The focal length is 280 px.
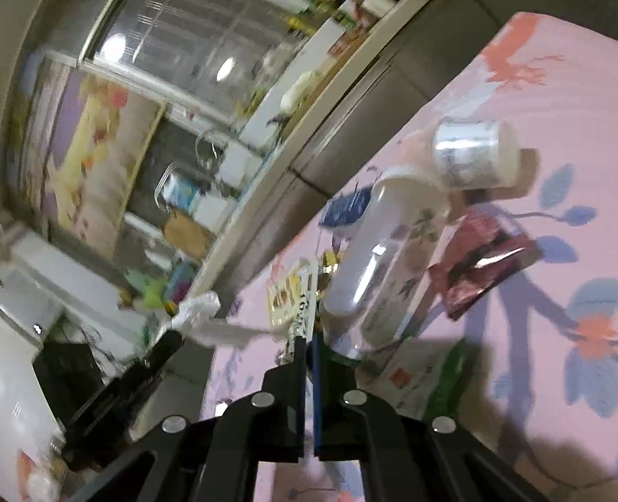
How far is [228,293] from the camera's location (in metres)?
0.94

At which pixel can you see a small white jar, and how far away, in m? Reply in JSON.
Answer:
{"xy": [474, 155], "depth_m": 0.177}

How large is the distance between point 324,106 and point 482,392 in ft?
2.19

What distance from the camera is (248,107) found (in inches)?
44.10

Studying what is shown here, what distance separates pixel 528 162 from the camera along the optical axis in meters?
0.18

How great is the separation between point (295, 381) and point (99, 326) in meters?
1.99

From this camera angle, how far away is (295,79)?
1011 mm

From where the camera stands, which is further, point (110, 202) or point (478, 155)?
point (110, 202)

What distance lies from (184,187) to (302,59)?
80.3 cm

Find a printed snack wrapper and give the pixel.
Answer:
(295, 299)

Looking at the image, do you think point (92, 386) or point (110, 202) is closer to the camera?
point (92, 386)

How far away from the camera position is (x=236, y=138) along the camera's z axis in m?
1.10

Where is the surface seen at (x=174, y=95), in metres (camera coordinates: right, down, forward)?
(-0.651, -0.778, 1.128)

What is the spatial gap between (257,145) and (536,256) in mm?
1135

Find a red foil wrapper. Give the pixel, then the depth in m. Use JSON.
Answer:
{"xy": [481, 267], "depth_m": 0.182}

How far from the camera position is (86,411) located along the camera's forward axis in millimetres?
138

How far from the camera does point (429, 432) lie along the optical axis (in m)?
0.06

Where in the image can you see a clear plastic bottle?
(380, 272)

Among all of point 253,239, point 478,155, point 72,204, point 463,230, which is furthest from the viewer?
point 72,204

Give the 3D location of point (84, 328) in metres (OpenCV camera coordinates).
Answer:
(-1.491, 0.474, 1.388)

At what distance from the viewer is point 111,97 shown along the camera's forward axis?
3.402ft
